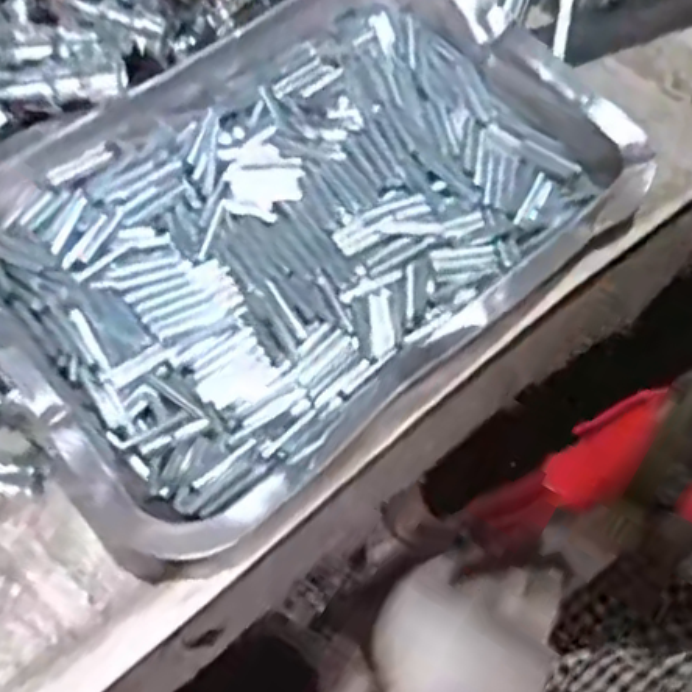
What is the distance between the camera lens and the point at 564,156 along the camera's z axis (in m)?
0.39

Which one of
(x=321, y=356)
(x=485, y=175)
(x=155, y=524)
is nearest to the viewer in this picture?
(x=155, y=524)

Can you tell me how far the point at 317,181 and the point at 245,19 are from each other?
80 mm

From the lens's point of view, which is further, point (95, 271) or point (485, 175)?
point (485, 175)

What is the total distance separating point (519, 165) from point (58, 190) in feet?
0.64

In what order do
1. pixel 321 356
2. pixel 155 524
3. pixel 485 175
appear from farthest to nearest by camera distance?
pixel 485 175 → pixel 321 356 → pixel 155 524

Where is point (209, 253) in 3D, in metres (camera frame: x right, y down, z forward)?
(-0.057, -0.038, 0.373)

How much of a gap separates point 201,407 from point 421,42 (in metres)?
0.20

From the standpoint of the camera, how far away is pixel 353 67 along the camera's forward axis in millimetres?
409

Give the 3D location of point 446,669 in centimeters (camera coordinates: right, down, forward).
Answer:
(4.6, 14.8, 41.0)

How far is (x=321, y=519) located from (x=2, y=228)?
6.70 inches

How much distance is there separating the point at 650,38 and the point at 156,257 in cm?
26.3

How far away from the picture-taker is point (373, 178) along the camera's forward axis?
0.39 meters

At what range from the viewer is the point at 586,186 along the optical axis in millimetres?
382

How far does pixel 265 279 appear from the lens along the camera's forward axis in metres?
0.36

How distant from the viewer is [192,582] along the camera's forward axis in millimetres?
315

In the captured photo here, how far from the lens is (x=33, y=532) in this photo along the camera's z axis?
1.063 ft

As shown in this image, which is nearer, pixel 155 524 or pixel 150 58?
pixel 155 524

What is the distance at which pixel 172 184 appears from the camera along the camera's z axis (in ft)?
1.23

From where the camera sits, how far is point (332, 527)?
0.34 meters

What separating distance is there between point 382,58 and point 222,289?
13.8 centimetres

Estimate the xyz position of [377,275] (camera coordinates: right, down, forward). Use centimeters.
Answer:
(1.3, -2.9, 36.8)

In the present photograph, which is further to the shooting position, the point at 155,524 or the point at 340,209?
the point at 340,209
